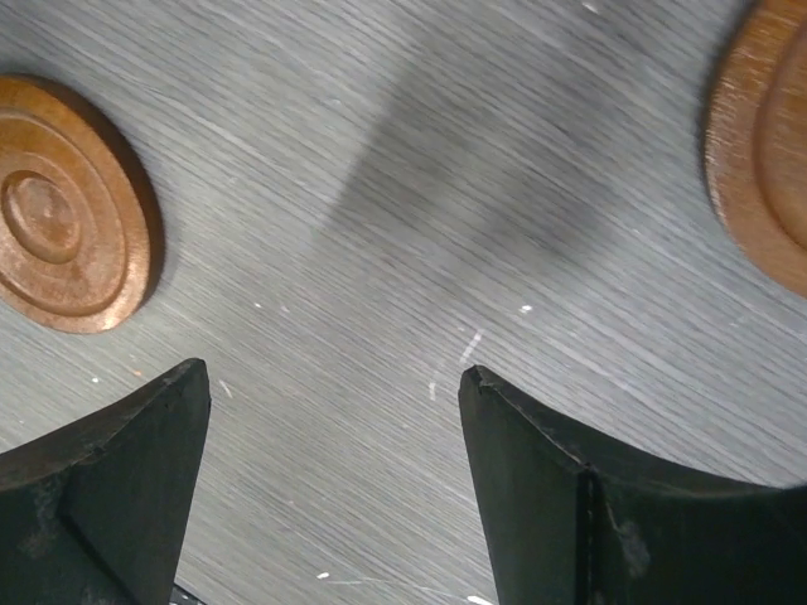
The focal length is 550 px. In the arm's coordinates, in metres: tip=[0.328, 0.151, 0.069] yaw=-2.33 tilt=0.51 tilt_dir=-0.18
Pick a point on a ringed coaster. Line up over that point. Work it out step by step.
Ringed coaster: pixel (793, 160)
Where the gripper would land: (382, 290)
Gap right in the image: about 0.108 m
Gap up in the image: about 0.056 m
Image right, in the arm's axes = (cos(yaw), sin(yaw)) = (cos(-2.33), sin(-2.33)) = (-0.688, -0.725)
Image up, in the arm's axes = (-sin(yaw), cos(yaw)) = (0.725, -0.688)
Move = gap right * image right + gap up * image up = 0.108 * (-0.688, -0.725) + 0.056 * (0.725, -0.688) = (-0.034, -0.117) m
Target = tip + move = (0.328, 0.151) + (-0.034, -0.117) = (0.294, 0.034) m
Distance to move = sqrt((-0.034)^2 + (-0.117)^2) = 0.122 m
Already lined up (within 0.02 m)? 0.122 >= 0.02, so no
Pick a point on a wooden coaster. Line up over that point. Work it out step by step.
Wooden coaster: pixel (40, 188)
Where the gripper would land: (382, 290)
Gap right in the image: about -0.144 m
Gap up in the image: about 0.029 m
Image right, in the arm's axes = (cos(yaw), sin(yaw)) = (cos(-2.33), sin(-2.33)) = (-0.688, -0.725)
Image up, in the arm's axes = (-sin(yaw), cos(yaw)) = (0.725, -0.688)
Move = gap right * image right + gap up * image up = -0.144 * (-0.688, -0.725) + 0.029 * (0.725, -0.688) = (0.120, 0.084) m
Target = tip + move = (0.328, 0.151) + (0.120, 0.084) = (0.448, 0.235) m
Distance to move = sqrt(0.120^2 + 0.084^2) = 0.146 m
Already lined up (within 0.02 m)? 0.146 >= 0.02, so no
